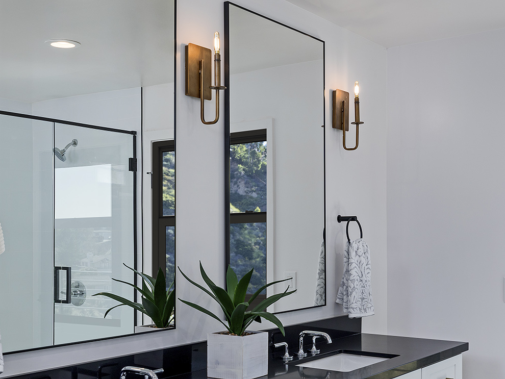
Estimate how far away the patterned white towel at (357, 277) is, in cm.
295.3
